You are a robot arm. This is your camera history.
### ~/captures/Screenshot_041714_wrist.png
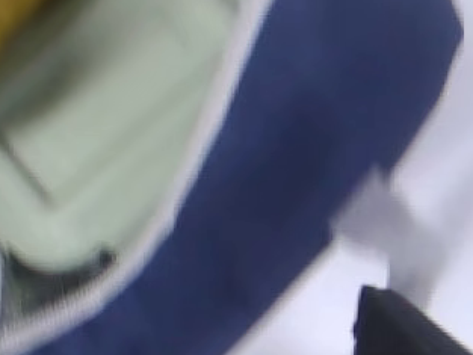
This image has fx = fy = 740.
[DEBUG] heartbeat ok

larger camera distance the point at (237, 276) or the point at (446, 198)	The point at (446, 198).
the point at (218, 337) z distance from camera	9.3 inches.
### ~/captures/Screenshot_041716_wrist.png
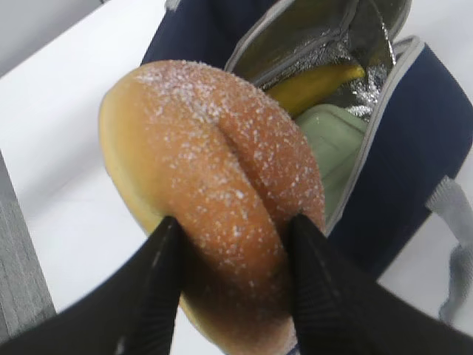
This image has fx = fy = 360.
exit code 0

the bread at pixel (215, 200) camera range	3.9 inches.
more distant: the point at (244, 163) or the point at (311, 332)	The point at (244, 163).
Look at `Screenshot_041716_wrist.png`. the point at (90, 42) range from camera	23.8 inches.
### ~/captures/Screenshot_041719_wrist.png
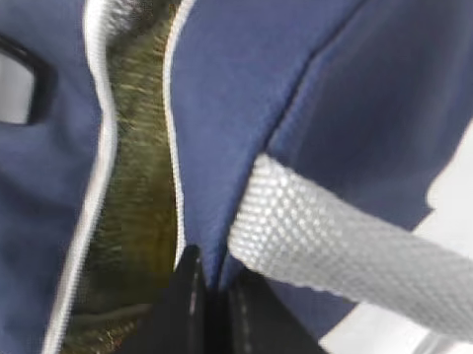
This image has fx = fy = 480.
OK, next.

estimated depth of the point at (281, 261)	3.6 inches.
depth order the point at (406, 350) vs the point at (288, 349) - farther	The point at (406, 350).
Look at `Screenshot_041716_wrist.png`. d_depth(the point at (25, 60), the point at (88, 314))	21.7 inches.
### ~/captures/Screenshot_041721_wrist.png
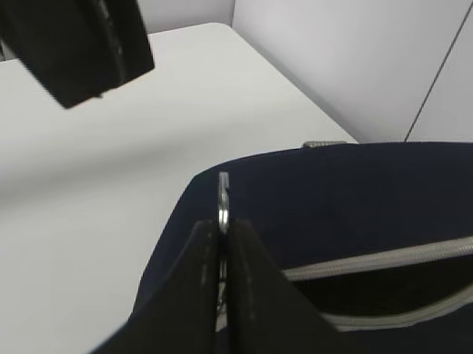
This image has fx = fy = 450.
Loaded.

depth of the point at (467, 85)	18.2 inches.
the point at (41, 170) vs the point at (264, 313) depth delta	17.1 inches.
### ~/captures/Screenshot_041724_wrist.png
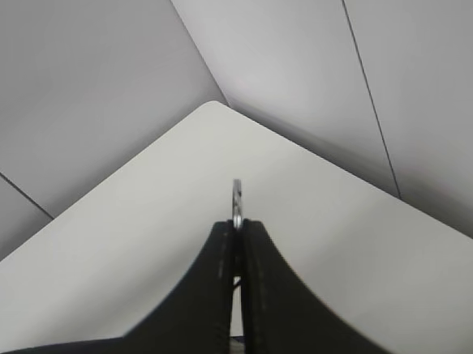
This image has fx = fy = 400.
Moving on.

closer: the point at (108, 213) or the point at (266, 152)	The point at (266, 152).
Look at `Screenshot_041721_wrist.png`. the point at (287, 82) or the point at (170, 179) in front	The point at (170, 179).
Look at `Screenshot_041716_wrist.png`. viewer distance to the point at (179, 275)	4.2 inches.
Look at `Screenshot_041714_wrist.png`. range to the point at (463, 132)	13.9 inches.
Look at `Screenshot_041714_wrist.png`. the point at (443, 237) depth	13.7 inches.
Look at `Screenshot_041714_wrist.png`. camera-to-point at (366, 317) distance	4.4 inches.
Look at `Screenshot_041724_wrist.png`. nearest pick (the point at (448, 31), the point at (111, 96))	The point at (448, 31).
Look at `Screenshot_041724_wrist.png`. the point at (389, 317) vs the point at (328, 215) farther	The point at (328, 215).
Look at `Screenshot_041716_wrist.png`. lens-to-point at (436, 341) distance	2.3 inches.
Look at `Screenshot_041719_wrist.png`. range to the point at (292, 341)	3.1 inches.
